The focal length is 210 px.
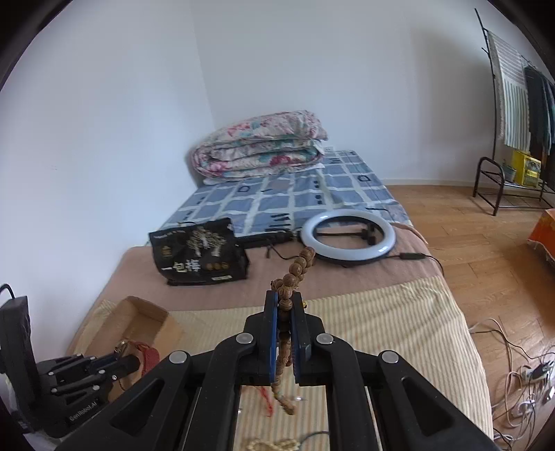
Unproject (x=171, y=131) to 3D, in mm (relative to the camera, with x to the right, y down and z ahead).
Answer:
(-577, -588, 933)

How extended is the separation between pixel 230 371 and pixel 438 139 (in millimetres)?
1962

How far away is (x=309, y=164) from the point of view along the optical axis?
110.7cm

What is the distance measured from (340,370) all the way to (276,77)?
1630 mm

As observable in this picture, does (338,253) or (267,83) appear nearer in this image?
(338,253)

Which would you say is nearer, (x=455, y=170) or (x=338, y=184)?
(x=338, y=184)

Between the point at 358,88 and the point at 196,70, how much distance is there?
115.8cm

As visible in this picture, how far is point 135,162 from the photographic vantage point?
0.709 metres

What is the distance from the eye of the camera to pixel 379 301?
1.217ft

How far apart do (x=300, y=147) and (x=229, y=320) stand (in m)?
0.944

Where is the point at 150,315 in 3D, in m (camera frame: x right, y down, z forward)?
(-0.301, 0.174, 0.412)

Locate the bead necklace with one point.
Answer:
(298, 267)

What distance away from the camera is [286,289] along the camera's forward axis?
121 mm

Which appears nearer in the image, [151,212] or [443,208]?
[151,212]

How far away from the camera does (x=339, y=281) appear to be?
44.1 centimetres

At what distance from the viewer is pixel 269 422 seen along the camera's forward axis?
0.230 m

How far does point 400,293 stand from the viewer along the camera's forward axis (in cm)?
37.3

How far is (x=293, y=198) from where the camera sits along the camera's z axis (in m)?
0.858
